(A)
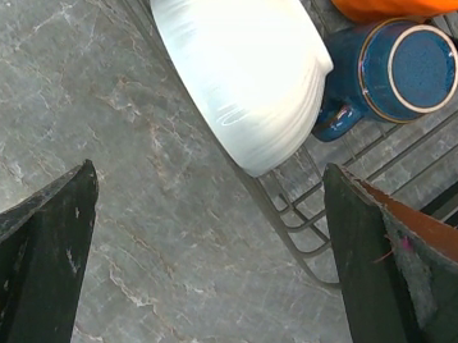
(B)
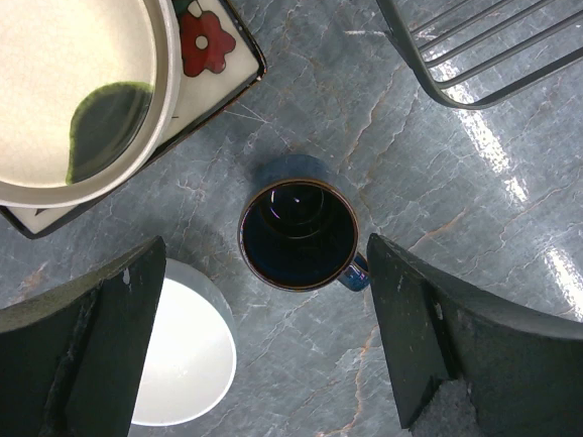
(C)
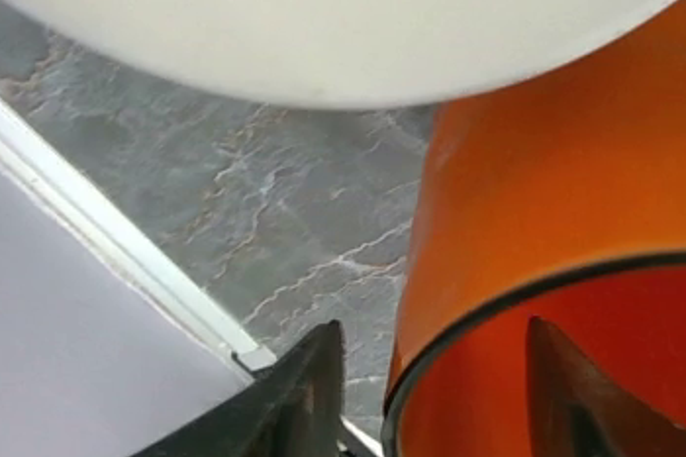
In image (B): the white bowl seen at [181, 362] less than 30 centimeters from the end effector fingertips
yep
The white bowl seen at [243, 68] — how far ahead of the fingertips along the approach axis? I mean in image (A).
about 8.2 centimeters
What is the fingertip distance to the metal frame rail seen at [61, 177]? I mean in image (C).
about 12.2 centimeters
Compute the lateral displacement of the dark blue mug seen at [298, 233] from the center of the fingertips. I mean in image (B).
2.1 centimeters to the right
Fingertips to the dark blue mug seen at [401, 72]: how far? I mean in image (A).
about 17.4 centimeters
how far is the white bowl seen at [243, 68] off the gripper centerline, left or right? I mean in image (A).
1.5 centimeters to the right
